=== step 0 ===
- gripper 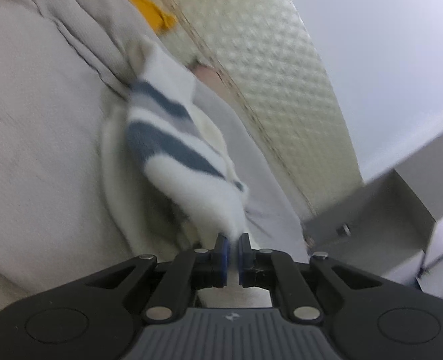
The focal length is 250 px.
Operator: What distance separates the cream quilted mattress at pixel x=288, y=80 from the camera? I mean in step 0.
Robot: In camera coordinates, the cream quilted mattress at pixel x=288, y=80 has a depth of 82.3 centimeters.
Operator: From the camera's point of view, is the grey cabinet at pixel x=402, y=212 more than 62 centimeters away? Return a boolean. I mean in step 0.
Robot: True
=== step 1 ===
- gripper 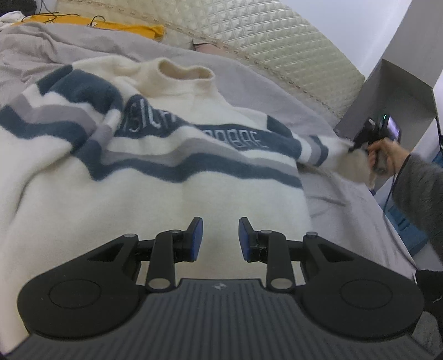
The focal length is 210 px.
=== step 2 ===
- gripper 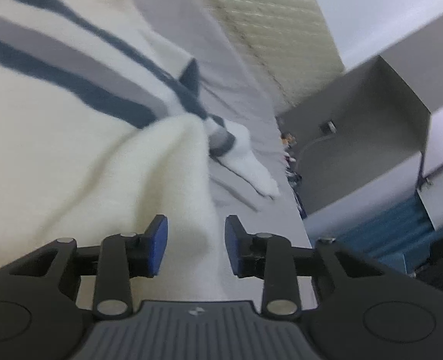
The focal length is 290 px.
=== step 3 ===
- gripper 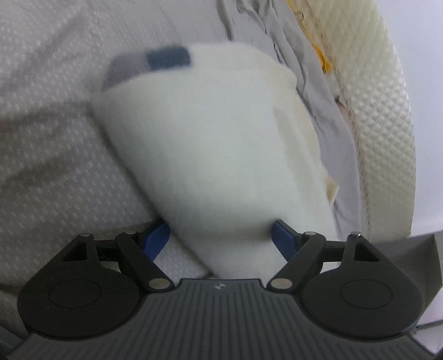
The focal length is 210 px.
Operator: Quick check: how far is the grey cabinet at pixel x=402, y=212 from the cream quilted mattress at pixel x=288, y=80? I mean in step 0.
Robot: Straight-line distance, the grey cabinet at pixel x=402, y=212 to the cream quilted mattress at pixel x=288, y=80: 113.4 centimeters.
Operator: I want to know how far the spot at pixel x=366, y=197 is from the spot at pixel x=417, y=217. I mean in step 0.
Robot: Measured point to point, the spot at pixel x=366, y=197 and the spot at pixel x=417, y=217 are 34.3 centimeters apart.
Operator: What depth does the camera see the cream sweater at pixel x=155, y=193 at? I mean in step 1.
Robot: From the lens, the cream sweater at pixel x=155, y=193 is about 21.5 centimeters away.
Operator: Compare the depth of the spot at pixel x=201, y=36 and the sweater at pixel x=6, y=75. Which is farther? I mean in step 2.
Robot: Between the spot at pixel x=201, y=36 and the sweater at pixel x=6, y=75, the more distant from the lens is the spot at pixel x=201, y=36.
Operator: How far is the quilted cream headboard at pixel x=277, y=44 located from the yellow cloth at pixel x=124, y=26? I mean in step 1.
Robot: The quilted cream headboard at pixel x=277, y=44 and the yellow cloth at pixel x=124, y=26 sit about 67.2 centimeters from each other.
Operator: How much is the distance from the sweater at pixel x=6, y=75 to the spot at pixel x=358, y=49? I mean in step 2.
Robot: The distance separating the sweater at pixel x=6, y=75 and the spot at pixel x=358, y=49 is roughly 144.5 centimeters.
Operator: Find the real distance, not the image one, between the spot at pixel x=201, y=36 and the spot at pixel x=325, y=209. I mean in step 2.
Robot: The spot at pixel x=325, y=209 lies at a distance from the spot at pixel x=201, y=36 of about 110.5 centimeters.
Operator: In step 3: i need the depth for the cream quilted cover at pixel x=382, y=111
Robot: Measured from the camera, the cream quilted cover at pixel x=382, y=111 is 79.4 centimeters away.
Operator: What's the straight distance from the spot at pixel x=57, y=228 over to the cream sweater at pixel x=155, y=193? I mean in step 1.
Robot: The direct distance between the spot at pixel x=57, y=228 and the cream sweater at pixel x=155, y=193 works out to 11.0 centimeters.
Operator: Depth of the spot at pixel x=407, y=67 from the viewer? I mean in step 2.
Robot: Seen from the camera, the spot at pixel x=407, y=67 lies at a depth of 112.0 centimeters.
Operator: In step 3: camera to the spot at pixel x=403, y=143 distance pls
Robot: The depth at the spot at pixel x=403, y=143 is 81.4 centimeters.
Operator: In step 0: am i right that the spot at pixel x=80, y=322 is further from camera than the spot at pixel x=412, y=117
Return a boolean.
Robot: False
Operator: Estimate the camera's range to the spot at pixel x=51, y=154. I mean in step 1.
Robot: The spot at pixel x=51, y=154 is at a depth of 16.2 centimeters.
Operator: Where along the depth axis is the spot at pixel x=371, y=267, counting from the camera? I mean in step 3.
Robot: From where the picture was taken, the spot at pixel x=371, y=267 is about 6.1 centimeters away.
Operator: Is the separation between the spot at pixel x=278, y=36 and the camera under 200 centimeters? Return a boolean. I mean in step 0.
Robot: True
